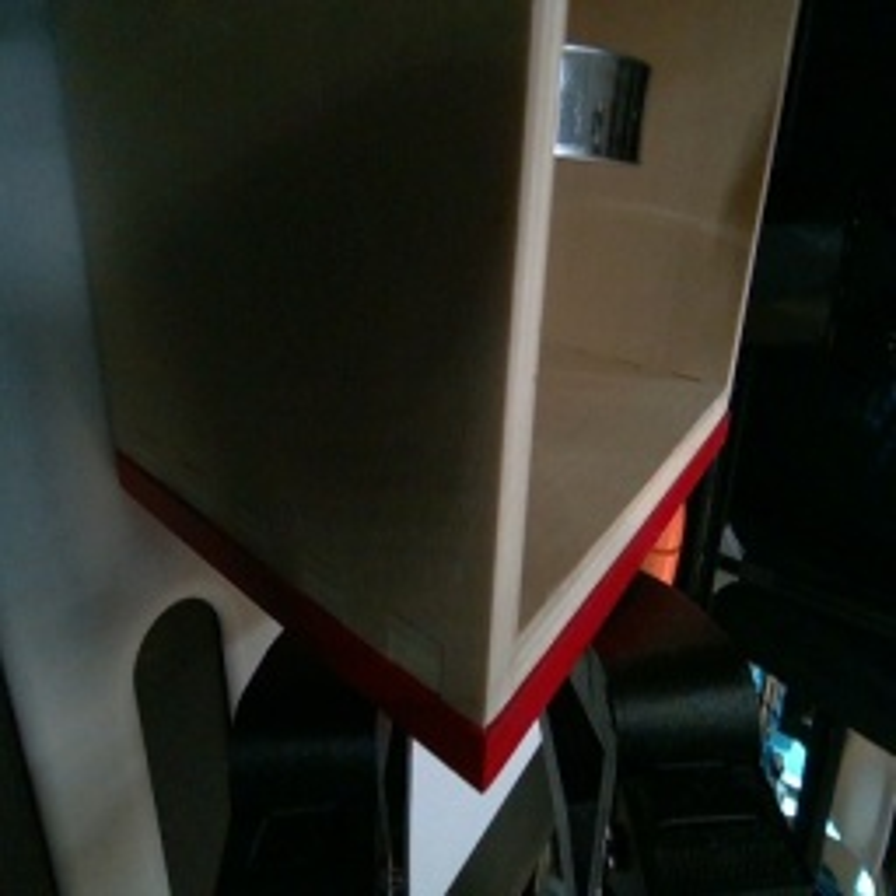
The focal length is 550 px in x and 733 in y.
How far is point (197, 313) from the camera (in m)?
0.072
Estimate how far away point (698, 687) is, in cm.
7.2
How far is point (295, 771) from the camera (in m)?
0.070
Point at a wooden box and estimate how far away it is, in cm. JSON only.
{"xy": [418, 379], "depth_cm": 5.3}
